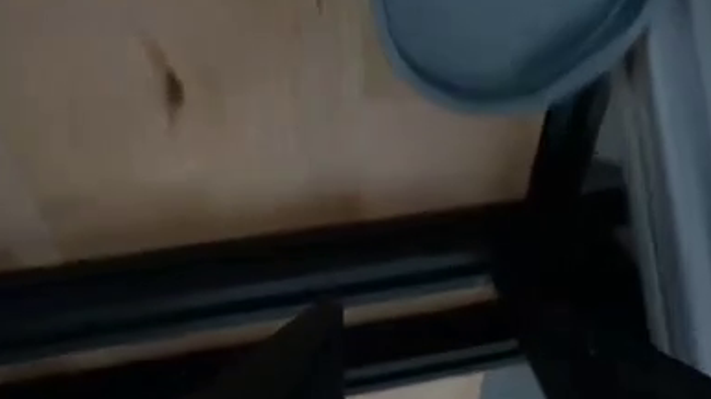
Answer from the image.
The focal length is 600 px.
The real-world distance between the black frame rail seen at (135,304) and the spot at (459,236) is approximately 0.114 m.
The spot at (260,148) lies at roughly 0.192 m from the camera.
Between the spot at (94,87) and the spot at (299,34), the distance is 0.057 m.
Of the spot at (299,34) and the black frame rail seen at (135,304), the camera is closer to the spot at (299,34).
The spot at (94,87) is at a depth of 0.168 m.
